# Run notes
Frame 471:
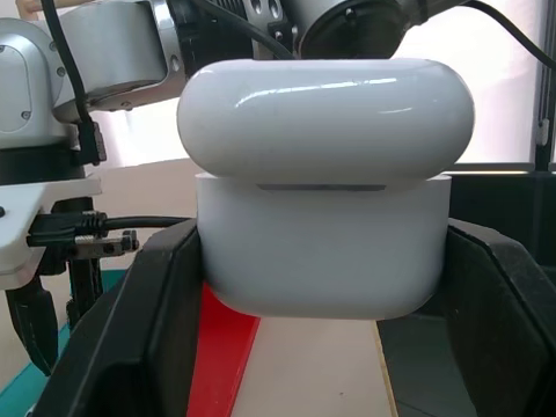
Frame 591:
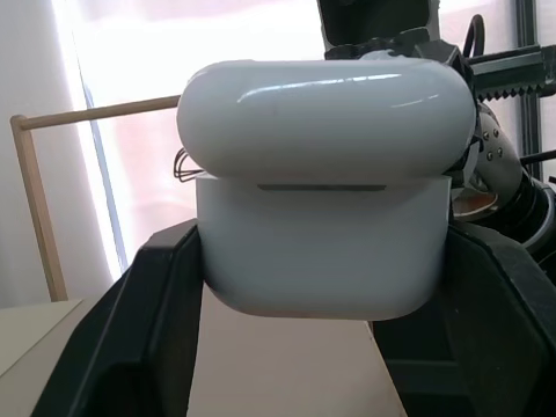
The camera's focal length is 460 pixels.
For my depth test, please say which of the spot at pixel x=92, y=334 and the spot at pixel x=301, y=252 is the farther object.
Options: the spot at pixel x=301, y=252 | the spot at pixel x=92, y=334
the spot at pixel x=301, y=252
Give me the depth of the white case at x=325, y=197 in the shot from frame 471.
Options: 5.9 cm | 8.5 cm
8.5 cm
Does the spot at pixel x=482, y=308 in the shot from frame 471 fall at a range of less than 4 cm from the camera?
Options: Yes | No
No
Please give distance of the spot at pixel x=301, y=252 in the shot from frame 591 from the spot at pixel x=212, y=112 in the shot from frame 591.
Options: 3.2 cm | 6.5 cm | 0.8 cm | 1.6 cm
3.2 cm
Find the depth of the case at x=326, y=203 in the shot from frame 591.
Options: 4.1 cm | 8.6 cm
8.6 cm
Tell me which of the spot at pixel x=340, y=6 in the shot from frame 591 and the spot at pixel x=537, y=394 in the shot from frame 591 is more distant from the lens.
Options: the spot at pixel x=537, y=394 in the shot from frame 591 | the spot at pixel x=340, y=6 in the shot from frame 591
the spot at pixel x=340, y=6 in the shot from frame 591
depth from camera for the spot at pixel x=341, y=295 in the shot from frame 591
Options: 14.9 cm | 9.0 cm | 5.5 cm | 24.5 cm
9.0 cm
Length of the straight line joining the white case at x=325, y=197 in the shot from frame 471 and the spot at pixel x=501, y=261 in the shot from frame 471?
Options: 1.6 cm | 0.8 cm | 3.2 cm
3.2 cm
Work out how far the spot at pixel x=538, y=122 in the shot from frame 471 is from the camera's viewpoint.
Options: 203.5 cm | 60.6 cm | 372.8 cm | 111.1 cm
111.1 cm
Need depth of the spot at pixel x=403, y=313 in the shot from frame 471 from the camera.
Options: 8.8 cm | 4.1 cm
8.8 cm
